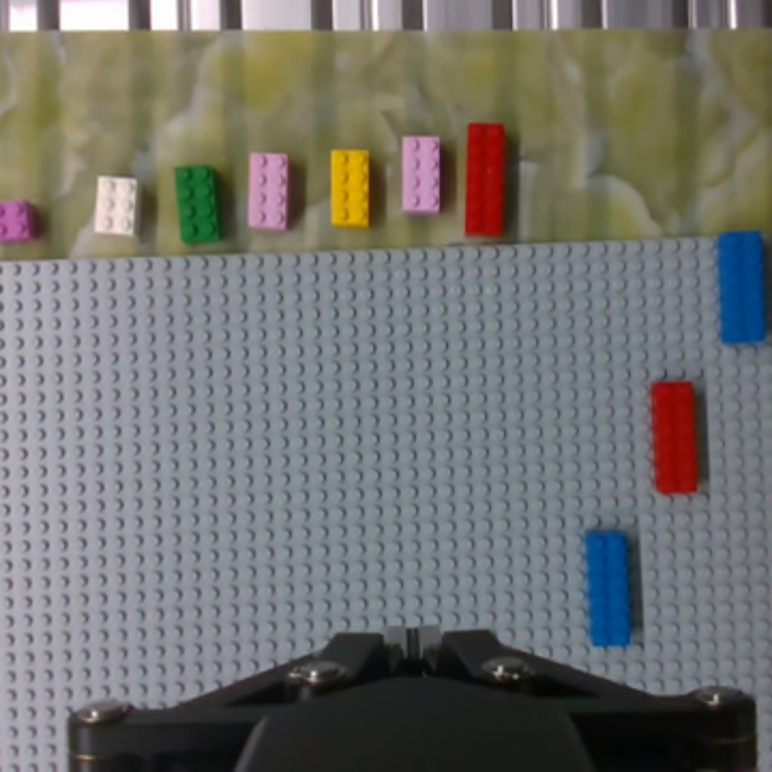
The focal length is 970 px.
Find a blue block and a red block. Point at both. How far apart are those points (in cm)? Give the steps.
Blue block: at (607, 588), depth ≈ 40.8 cm
Red block: at (672, 436), depth ≈ 41.0 cm
Offset across the image ≈ 7.0 cm
Depth offset = 41.0 - 40.8 = 0.2 cm
Straight-line distance = sqrt(offset across the image^2 + depth offset^2) = sqrt(7.0^2 + 0.2^2) = 7.0 cm
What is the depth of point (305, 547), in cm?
41.5
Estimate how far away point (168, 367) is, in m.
0.417
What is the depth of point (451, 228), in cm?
42.4
